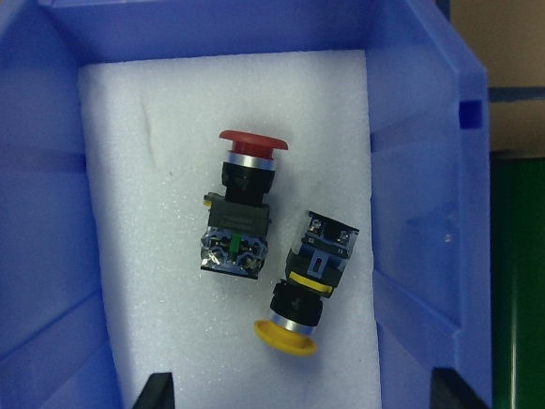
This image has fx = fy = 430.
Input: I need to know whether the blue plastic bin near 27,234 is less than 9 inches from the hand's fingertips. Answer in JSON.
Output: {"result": true}
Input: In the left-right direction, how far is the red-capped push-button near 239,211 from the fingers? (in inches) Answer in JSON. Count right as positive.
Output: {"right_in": -1.1}
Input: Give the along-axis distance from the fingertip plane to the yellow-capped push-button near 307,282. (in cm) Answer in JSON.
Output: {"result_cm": 7.8}
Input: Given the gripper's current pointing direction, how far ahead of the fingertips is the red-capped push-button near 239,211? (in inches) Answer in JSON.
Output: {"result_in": 3.3}
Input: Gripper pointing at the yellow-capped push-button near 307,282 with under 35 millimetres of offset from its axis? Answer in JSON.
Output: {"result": true}
